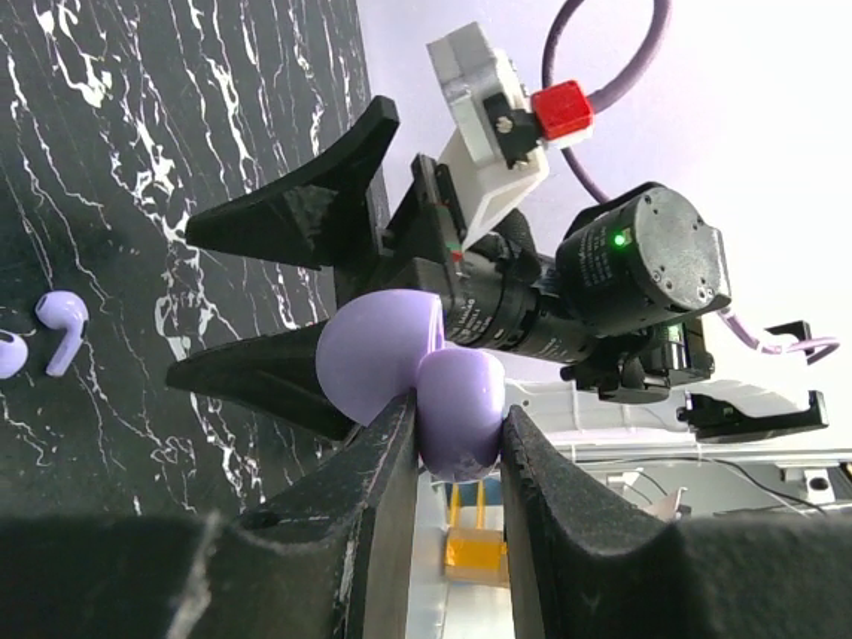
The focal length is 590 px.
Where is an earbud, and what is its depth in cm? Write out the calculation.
Position in the image: (61, 310)
Endpoints: (61, 291), (61, 374)
Apparent span = 374 - 291 = 83 px
Real span: about 3.3 cm
Distance from the camera = focal length * real span / apparent span = 590 * 3.3 / 83 = 23.5 cm
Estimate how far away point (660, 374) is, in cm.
33.9
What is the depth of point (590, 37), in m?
0.728
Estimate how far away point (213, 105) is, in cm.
36.2
